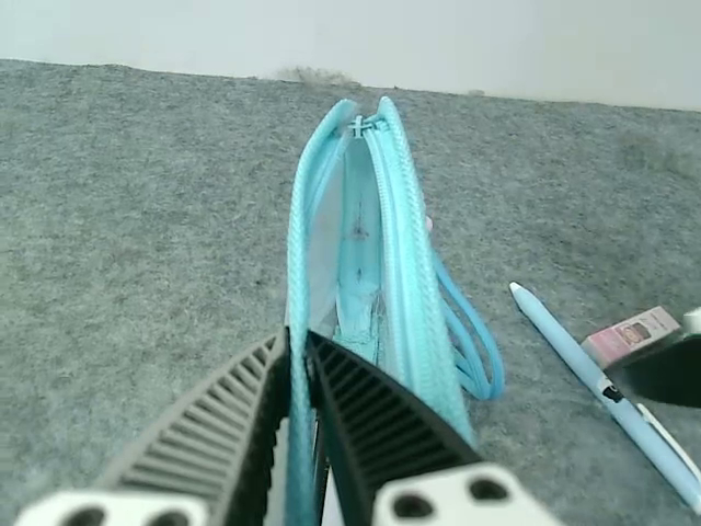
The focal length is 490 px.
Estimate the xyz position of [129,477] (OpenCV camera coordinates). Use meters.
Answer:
(-0.036, 0.033, 0.081)

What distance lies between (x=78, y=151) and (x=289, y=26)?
0.862 feet

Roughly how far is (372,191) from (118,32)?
515 mm

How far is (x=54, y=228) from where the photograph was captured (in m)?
0.389

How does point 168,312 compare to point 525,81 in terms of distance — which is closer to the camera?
point 168,312

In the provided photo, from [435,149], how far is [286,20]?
0.730 ft

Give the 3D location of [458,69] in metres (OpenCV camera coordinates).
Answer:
(0.130, -0.238, 0.581)

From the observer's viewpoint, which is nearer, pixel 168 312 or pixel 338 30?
pixel 168 312

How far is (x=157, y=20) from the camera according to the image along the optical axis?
54.2 cm

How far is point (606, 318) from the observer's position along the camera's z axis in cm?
37.9

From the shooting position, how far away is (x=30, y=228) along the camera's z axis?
15.23 inches

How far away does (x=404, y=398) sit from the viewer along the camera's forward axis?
99mm

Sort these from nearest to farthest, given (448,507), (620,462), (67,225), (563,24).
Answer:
1. (448,507)
2. (620,462)
3. (67,225)
4. (563,24)

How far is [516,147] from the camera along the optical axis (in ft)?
1.686

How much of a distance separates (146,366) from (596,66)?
572 mm

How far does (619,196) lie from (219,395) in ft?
1.577

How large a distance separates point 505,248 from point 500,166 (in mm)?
113

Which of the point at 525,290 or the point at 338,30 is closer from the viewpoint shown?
the point at 525,290

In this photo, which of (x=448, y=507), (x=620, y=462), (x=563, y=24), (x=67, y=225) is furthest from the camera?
(x=563, y=24)

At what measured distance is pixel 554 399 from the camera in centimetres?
32.7

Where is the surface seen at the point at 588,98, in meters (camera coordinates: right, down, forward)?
(0.292, -0.211, 0.601)

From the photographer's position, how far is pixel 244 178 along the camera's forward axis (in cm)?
44.7

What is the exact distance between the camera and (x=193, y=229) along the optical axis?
40.3cm
